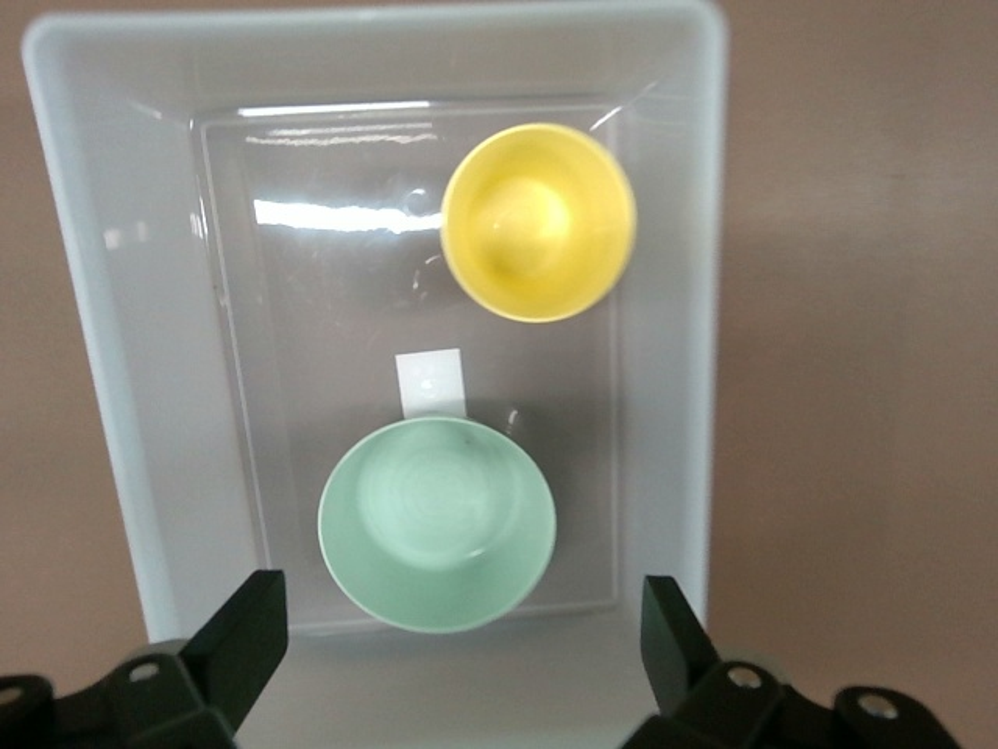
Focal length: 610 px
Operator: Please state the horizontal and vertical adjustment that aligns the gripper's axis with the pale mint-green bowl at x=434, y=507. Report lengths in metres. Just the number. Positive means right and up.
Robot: (-0.031, -0.029)
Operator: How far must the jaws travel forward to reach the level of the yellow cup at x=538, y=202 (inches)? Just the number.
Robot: 6.5
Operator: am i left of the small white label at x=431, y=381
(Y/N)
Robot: N
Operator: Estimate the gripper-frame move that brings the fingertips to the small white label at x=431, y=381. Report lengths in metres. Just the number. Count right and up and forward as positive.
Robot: (-0.031, +0.047, +0.179)
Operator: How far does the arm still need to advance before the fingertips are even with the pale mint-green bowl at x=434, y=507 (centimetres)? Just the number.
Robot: 19.0
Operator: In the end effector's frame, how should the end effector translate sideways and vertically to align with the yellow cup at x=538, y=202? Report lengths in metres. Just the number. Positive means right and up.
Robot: (+0.028, +0.142)
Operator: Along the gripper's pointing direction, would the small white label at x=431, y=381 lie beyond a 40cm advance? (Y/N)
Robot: N
